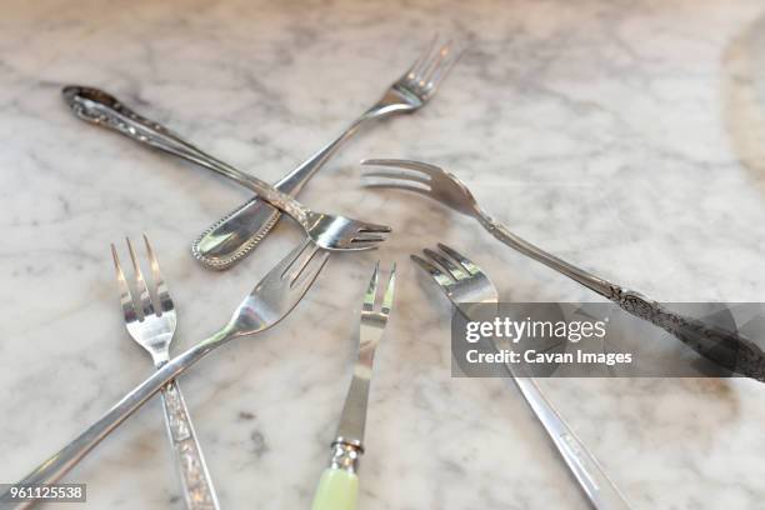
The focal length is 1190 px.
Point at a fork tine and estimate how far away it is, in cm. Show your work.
Pixel: (140, 283)
Edges: (128, 238), (149, 314)
Apparent size = √((149 − 128)² + (314 − 238)²) = 79 px
Physical size ≈ 2.6 cm
Depth = focal length × physical size ÷ apparent size = 1190 × 2.6 ÷ 79 = 39.2 cm
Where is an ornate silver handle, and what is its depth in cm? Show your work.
Pixel: (648, 309)
Edges: (478, 216), (763, 369)
Apparent size = √((763 − 478)² + (369 − 216)²) = 323 px
Physical size ≈ 10.3 cm
Depth = focal length × physical size ÷ apparent size = 1190 × 10.3 ÷ 323 = 37.9 cm
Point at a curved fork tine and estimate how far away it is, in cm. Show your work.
Pixel: (405, 165)
Edges: (361, 160), (444, 170)
Apparent size = √((444 − 361)² + (170 − 160)²) = 84 px
Physical size ≈ 3.0 cm
Depth = focal length × physical size ÷ apparent size = 1190 × 3.0 ÷ 84 = 42.5 cm
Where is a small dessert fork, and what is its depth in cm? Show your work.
Pixel: (183, 149)
Edges: (63, 91), (375, 246)
Apparent size = √((375 − 63)² + (246 − 91)²) = 348 px
Physical size ≈ 12.9 cm
Depth = focal length × physical size ÷ apparent size = 1190 × 12.9 ÷ 348 = 44.1 cm
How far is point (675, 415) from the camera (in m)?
0.372
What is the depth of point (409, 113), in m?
0.469
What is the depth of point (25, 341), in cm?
38.3
